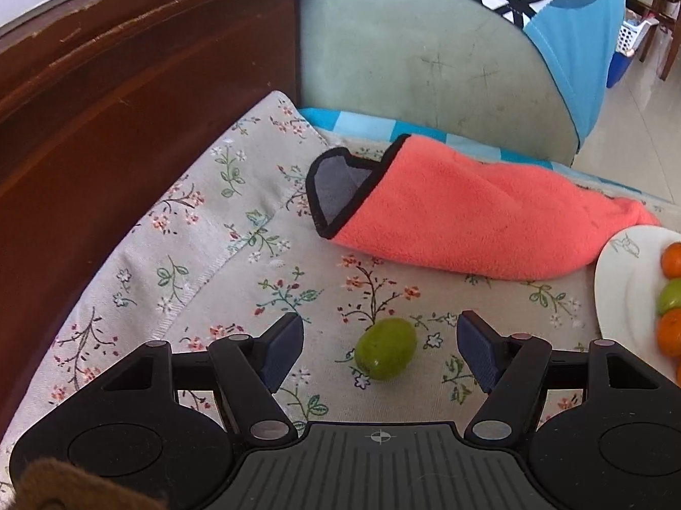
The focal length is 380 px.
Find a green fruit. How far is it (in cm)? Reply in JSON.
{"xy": [385, 348], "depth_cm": 18.5}
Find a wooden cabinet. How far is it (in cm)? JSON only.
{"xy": [102, 81], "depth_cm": 15.7}
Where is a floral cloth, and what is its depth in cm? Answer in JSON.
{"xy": [239, 243], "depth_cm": 25.3}
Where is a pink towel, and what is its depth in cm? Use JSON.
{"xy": [473, 213], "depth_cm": 25.8}
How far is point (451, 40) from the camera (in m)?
0.329
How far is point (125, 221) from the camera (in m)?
0.209
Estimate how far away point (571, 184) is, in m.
0.299
